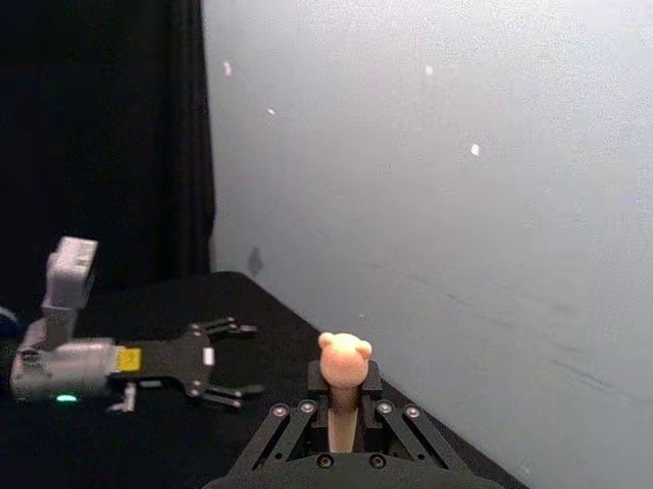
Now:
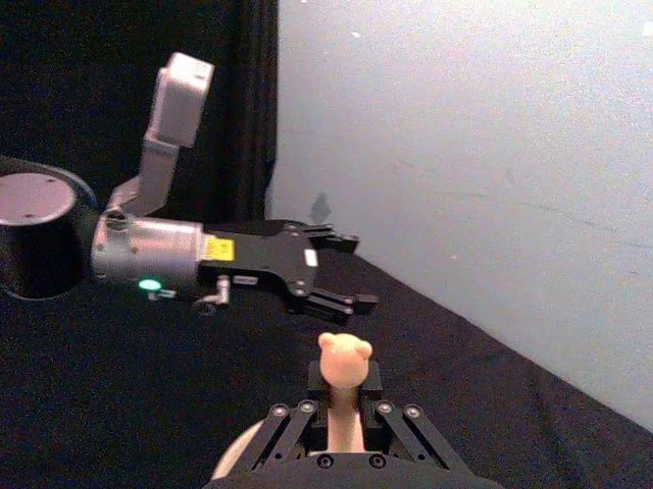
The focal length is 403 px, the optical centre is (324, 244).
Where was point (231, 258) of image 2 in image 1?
[137, 367]
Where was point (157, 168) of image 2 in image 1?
[59, 320]
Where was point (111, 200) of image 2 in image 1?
[26, 338]
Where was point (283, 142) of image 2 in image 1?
[220, 197]
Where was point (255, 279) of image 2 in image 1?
[159, 382]
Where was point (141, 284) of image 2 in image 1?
[59, 399]
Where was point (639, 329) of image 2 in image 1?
[491, 386]
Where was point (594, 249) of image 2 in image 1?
[457, 319]
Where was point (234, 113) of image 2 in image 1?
[172, 173]
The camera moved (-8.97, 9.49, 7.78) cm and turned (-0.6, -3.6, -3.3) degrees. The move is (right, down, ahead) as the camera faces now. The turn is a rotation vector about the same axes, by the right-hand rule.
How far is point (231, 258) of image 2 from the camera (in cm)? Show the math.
Same point in image 1: (137, 367)
Lens distortion: small
Corrected for the turn = (137, 367) rotated by (0.6, 3.6, 3.3) degrees = (161, 349)
Parallax in y = 349 - 258 = 91 px
Pixels from centre = 349 - 244 = 105 px
Depth = (focal length × move down - pixels from centre × move ahead) / parallax = (403 × 9.49 - 105 × 7.78) / 91 = (3824.47 - 816.9) / 91 = 3007.57 / 91 = 33.1 cm
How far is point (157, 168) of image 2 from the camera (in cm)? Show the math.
Same point in image 1: (59, 320)
Lens distortion: small
Corrected for the turn = (59, 320) rotated by (0.6, 3.6, 3.3) degrees = (91, 299)
Parallax in y = 299 - 168 = 131 px
Pixels from centre = 299 - 244 = 55 px
Depth = (focal length × move down - pixels from centre × move ahead) / parallax = (403 × 9.49 - 55 × 7.78) / 131 = (3824.47 - 427.9) / 131 = 3396.57 / 131 = 25.9 cm
